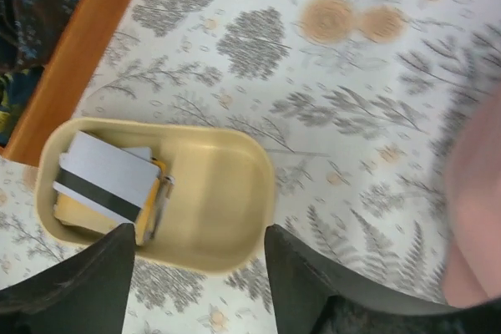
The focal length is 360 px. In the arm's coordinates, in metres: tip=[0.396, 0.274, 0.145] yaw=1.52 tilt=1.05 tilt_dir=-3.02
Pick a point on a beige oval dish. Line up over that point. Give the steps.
Beige oval dish: pixel (209, 240)
Going straight down, the gripper lands at: (252, 236)
Offset right in the picture ≈ -0.034 m
Offset up in the picture ≈ -0.003 m
Picture right, in the arm's axes = (cos(yaw), sin(yaw)) = (cos(1.52), sin(1.52)) = (0.051, 0.999)
Picture up, in the arm's axes = (-sin(yaw), cos(yaw)) = (-0.999, 0.051)
Move = offset right * picture right + offset up * picture up = -0.034 * (0.051, 0.999) + (-0.003) * (-0.999, 0.051) = (0.001, -0.034) m
Target = tip + move = (0.396, 0.274) + (0.001, -0.034) = (0.397, 0.240) m
Distance to move = sqrt(0.001^2 + (-0.034)^2) = 0.034 m
Lined up before the move (within 0.02 m)? 0.034 >= 0.02, so no
